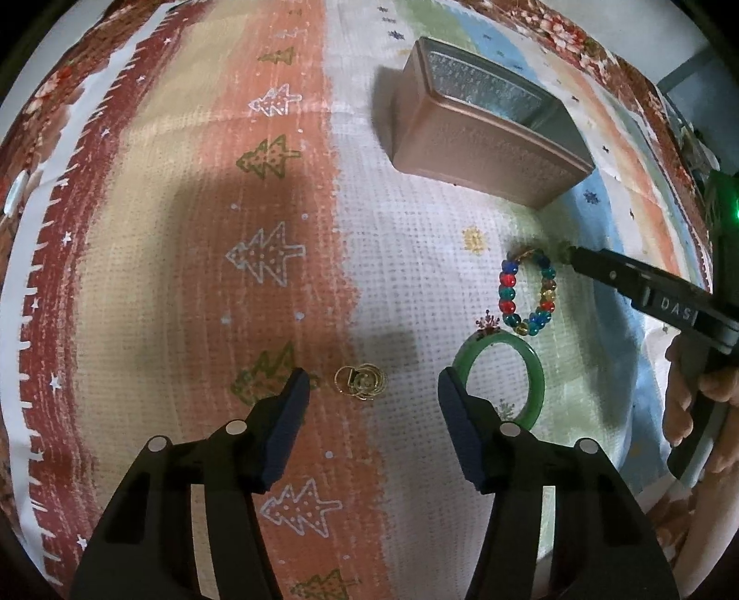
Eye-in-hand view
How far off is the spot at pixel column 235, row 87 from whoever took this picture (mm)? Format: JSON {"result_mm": 165}
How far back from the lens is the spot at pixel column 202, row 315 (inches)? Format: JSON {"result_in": 5.1}
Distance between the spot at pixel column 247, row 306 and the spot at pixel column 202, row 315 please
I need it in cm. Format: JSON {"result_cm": 2.6}
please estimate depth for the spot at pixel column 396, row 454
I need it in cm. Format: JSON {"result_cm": 13.7}
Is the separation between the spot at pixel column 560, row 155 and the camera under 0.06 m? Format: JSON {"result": false}
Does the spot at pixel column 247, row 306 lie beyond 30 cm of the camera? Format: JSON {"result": false}
